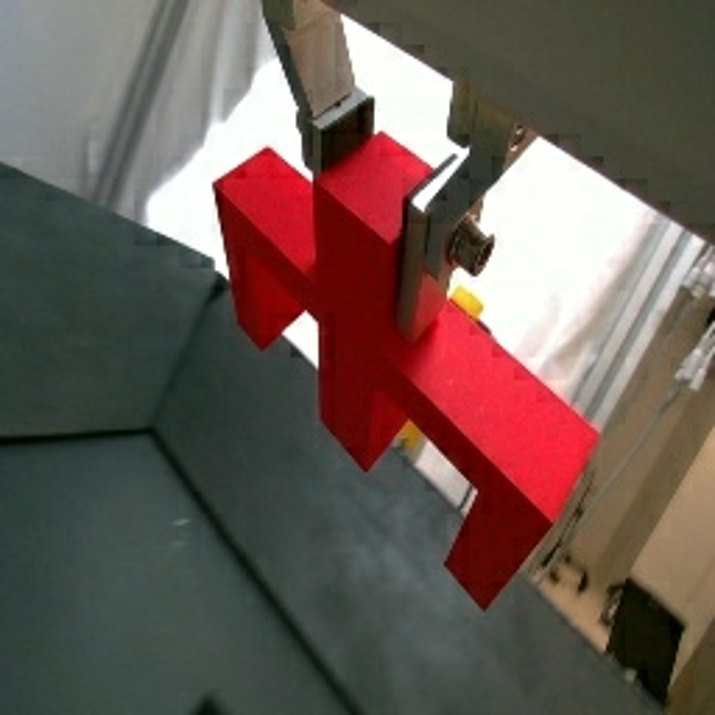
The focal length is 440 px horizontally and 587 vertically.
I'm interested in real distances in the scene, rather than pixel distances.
1. How long would a straight line from the spot at pixel 487,571 to the spot at pixel 370,328 be?
Around 77 millimeters
2. How far away from the viewer does the spot at pixel 104,350 sit?
Around 505 millimeters
3. I need to know: is the spot at pixel 487,571 over 320 millimeters from the camera?
Nope
4. Distance of the spot at pixel 640,624 relative to the spot at pixel 571,568?
Around 1216 millimeters
